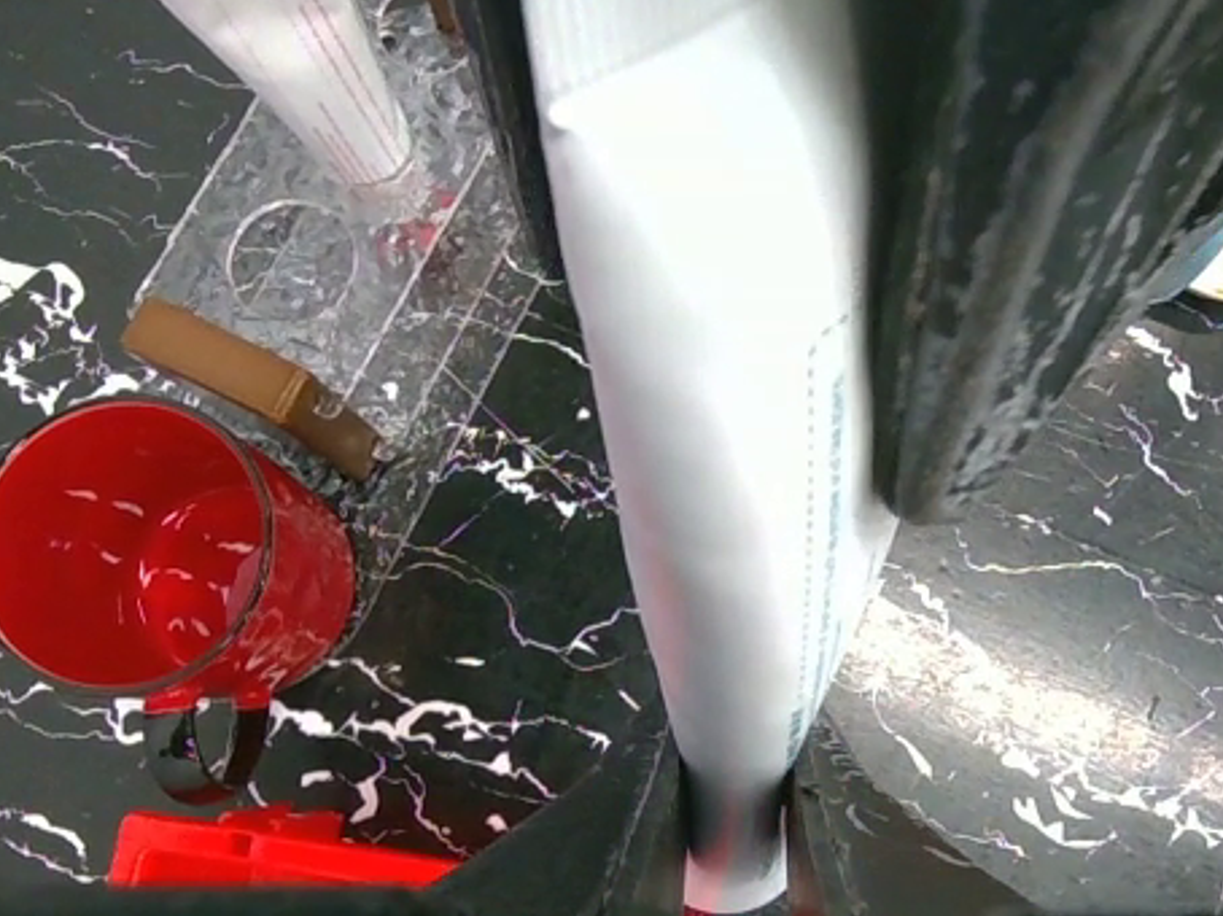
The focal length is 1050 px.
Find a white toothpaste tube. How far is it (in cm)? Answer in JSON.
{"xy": [699, 95], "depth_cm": 5.7}
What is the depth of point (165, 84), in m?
0.41
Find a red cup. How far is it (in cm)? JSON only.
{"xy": [154, 564], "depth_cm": 37.2}
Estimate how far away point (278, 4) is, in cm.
26.8
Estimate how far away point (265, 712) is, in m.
0.36
